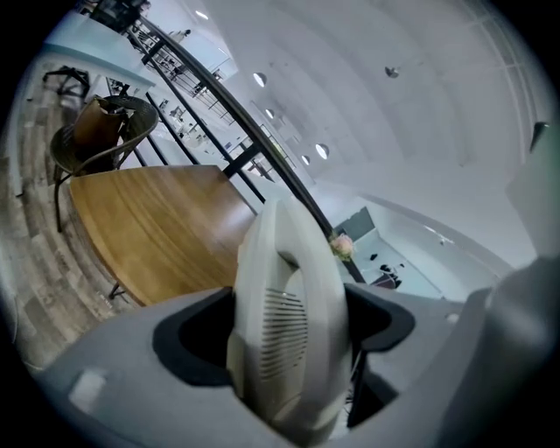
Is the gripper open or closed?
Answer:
Partly open, around an object
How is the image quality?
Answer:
It is a soft, slightly blurry fisheye view with dark corners and fairly bright indoor lighting.
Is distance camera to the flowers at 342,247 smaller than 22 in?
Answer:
no
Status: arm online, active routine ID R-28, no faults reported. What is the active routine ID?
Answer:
R-28
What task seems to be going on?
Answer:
Gripping or moving a pale plastic object
